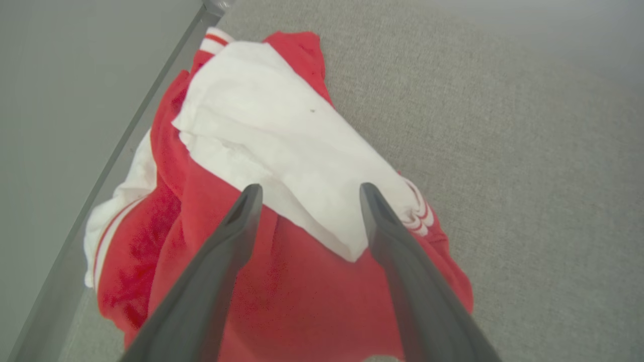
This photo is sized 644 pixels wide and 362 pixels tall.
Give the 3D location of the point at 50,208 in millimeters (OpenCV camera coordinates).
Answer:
(-453, 59, 386)

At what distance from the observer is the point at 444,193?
0.179m

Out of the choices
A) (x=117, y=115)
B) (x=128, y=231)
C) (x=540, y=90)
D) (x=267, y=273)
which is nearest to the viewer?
(x=267, y=273)

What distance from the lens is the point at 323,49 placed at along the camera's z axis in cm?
21.0

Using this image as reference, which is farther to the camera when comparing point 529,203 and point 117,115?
point 117,115

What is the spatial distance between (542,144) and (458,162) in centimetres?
7.7

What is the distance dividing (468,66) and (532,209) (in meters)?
0.128

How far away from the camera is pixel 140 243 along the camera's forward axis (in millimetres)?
135

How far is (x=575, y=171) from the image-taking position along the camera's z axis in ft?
0.616

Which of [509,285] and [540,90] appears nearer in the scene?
[509,285]

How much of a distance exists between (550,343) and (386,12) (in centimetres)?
29.3

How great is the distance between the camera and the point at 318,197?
0.398 feet

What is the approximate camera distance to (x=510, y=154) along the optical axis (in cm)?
18.9

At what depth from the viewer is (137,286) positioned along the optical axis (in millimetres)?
132

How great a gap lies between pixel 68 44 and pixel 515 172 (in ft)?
1.778

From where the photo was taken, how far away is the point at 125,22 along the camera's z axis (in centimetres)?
37.5

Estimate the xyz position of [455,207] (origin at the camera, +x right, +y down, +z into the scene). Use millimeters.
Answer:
(98, 25, 176)

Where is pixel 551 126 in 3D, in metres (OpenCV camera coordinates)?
(0.194, -0.039, 0.198)

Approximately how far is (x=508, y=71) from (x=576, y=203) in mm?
123

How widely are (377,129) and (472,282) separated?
128 millimetres

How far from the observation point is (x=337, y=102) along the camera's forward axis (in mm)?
196

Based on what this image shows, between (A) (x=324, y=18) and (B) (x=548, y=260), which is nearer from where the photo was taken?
(B) (x=548, y=260)

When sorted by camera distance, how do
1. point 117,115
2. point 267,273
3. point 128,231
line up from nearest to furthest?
point 267,273, point 128,231, point 117,115
